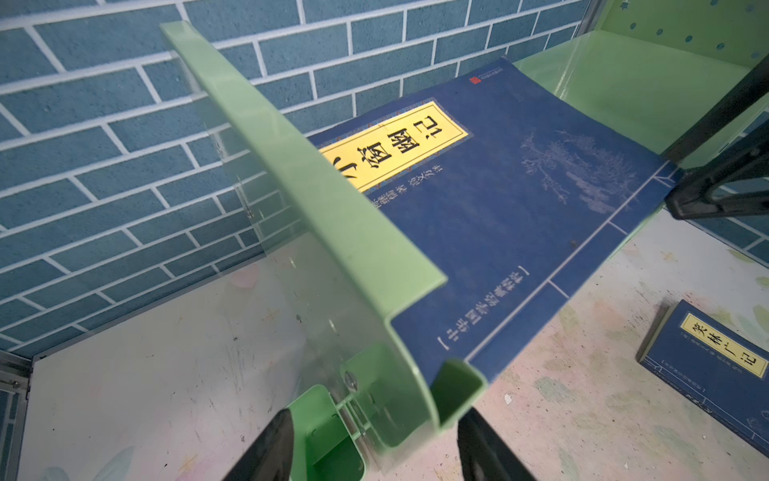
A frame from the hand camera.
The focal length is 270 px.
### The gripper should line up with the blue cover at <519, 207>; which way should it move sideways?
Right.

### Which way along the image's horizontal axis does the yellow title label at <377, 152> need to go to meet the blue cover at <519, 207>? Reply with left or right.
Right.

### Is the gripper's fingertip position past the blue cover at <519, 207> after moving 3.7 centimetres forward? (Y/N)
N.

